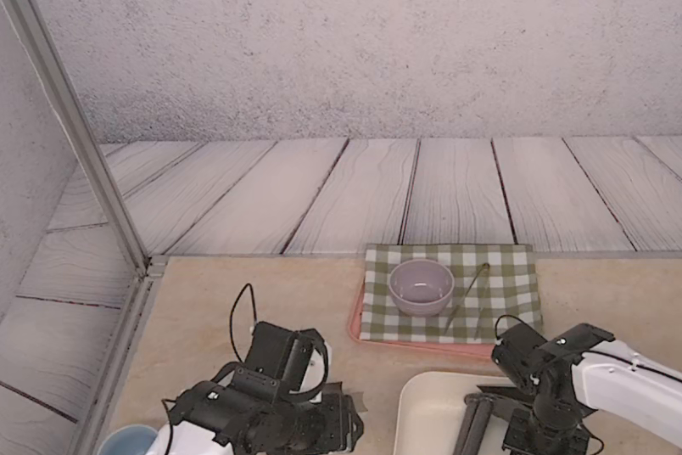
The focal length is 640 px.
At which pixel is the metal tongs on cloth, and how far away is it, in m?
(483, 270), 1.200 m
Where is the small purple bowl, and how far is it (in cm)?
(420, 287), 114.0 cm
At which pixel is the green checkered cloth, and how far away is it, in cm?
(479, 272), 119.5 cm
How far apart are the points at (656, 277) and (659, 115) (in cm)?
31.3
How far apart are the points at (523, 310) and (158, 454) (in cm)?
74.2
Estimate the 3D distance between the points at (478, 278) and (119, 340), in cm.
66.4
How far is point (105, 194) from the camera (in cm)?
112.5
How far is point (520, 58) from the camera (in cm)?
97.3
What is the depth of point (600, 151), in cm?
110.0
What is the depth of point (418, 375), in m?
0.96
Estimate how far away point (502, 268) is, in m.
1.21
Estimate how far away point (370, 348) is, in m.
1.10
